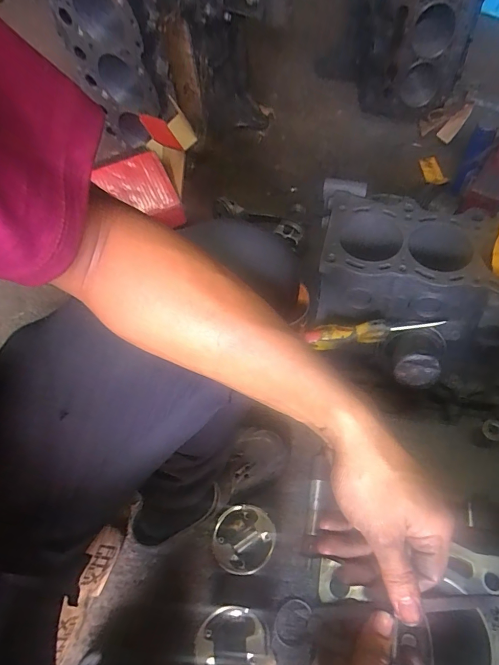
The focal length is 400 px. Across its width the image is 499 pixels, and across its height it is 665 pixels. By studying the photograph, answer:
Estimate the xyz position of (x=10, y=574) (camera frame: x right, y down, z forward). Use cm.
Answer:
(-18.8, 19.7, 32.4)

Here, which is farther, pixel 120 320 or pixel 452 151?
pixel 452 151

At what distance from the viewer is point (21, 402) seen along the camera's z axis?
364 mm

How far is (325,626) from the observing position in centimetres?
22.6

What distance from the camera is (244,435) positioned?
0.635 m

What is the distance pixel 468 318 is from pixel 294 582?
46.0cm

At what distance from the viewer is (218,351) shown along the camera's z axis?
0.919 ft

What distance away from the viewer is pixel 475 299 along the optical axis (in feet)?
1.551

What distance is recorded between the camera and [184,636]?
0.530m

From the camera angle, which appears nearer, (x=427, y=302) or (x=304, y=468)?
(x=427, y=302)

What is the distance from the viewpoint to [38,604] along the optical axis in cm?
35.1

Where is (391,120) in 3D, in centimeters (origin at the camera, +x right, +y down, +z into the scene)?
(37.6, -53.3, 105.5)

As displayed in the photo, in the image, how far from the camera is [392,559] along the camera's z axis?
217 mm

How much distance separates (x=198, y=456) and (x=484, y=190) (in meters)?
0.689

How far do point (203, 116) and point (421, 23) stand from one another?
532 mm

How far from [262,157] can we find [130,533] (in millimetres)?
941

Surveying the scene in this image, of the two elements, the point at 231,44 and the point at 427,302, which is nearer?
the point at 427,302

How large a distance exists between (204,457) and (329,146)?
0.894 metres

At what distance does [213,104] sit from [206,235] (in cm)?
91.6

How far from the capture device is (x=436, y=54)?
0.932 m

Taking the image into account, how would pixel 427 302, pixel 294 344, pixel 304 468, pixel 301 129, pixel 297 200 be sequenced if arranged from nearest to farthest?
pixel 294 344, pixel 427 302, pixel 304 468, pixel 297 200, pixel 301 129

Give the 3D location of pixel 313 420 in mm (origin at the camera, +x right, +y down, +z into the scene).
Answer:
(45, 61, 260)

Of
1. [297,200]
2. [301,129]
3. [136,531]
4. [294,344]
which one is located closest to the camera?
[294,344]
